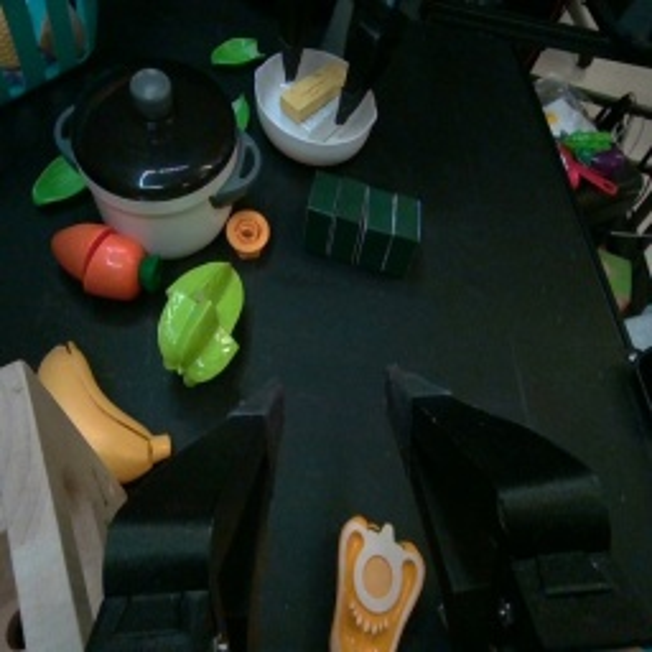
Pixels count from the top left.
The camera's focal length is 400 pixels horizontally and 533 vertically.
**Between the pan at (154, 159) and the orange slice at (250, 235), what's closest to the camera?**
pan

**Distance of the banana at (98, 421) from the lens, in mm? Leave out the unit.**
239

**Depth comparison between the sushi at (311, 92) and the green block at (365, 222): which is farther?**
sushi

**Report the point-to-point distance between the banana at (98, 421) and the sushi at (311, 92). Use mm. Leave out the unit.**
296

**Distance of point (543, 263) from camera < 800 mm?**
yes

**How far are the orange slice at (250, 235) and the green block at (365, 222) from each other, in mm? Leave out the unit.**
97

**Given point (304, 103) and point (95, 429), return the one closer to the camera.**
point (95, 429)

